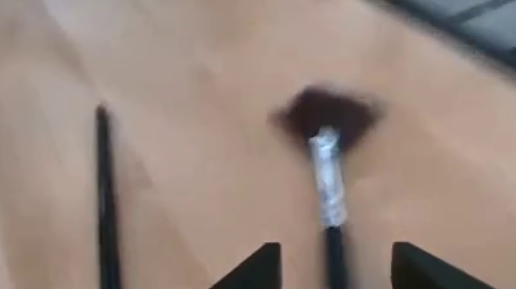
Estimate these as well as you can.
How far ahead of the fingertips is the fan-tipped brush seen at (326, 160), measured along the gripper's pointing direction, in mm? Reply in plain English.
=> Looking down the gripper's axis, the fingertips are behind the fan-tipped brush seen at (326, 160) by 48 millimetres.
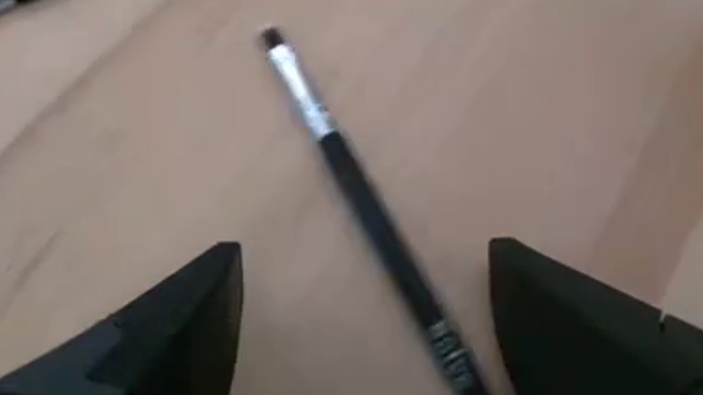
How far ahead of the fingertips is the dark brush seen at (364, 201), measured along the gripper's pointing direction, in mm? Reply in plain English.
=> Looking down the gripper's axis, the fingertips are behind the dark brush seen at (364, 201) by 8 millimetres.
